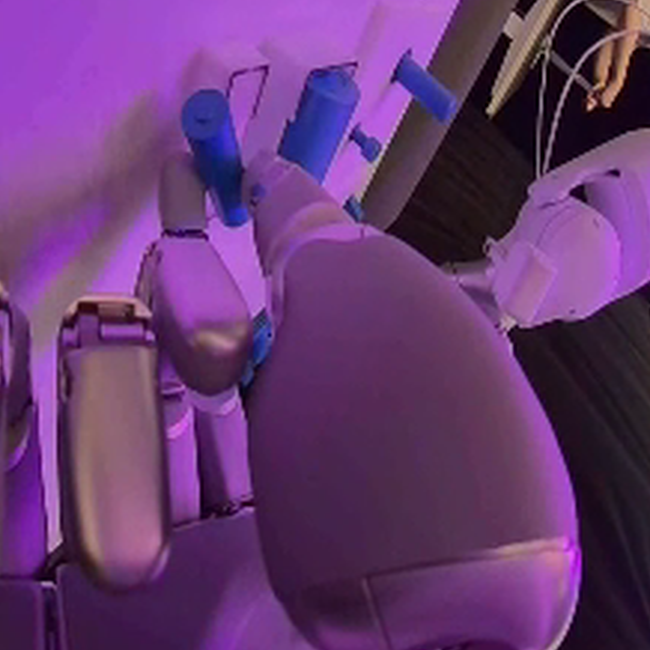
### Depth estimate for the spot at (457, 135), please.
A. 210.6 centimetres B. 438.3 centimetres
A. 210.6 centimetres

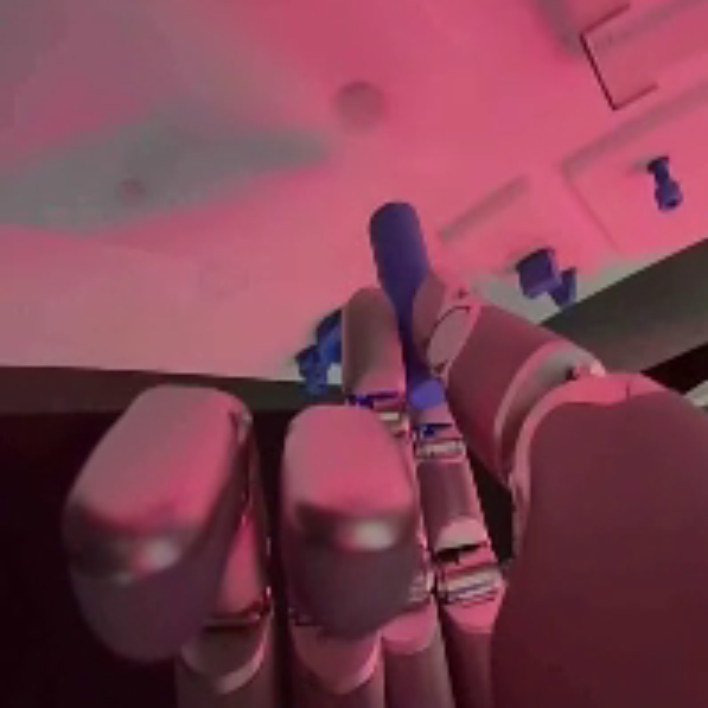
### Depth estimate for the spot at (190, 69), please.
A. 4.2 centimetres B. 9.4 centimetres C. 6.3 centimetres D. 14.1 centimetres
D. 14.1 centimetres

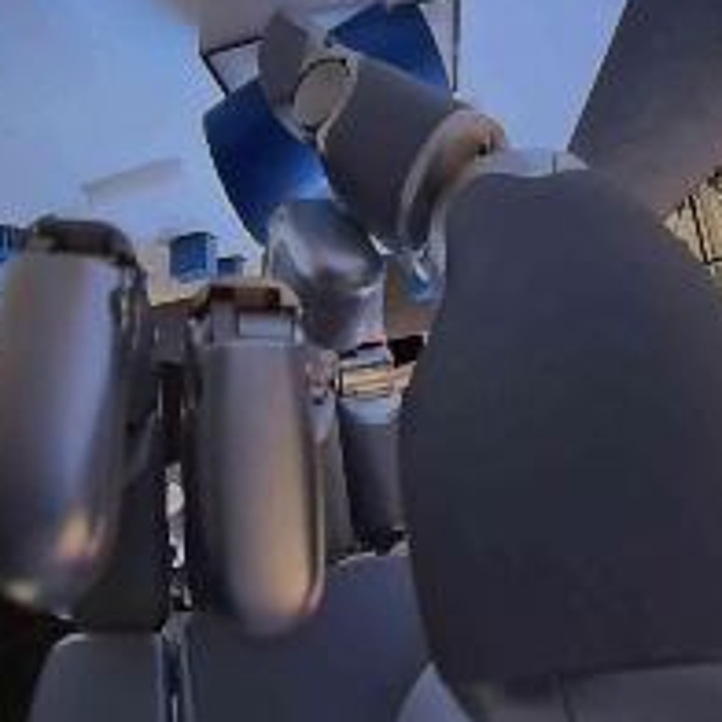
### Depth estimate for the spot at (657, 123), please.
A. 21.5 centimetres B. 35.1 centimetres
A. 21.5 centimetres

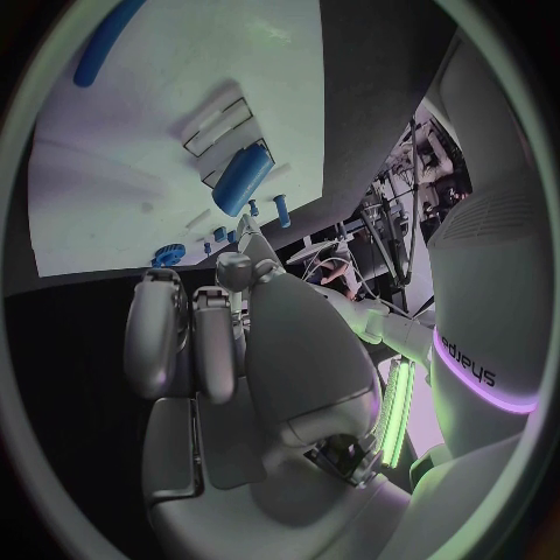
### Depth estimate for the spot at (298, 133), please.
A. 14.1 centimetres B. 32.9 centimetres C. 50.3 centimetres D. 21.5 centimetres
A. 14.1 centimetres

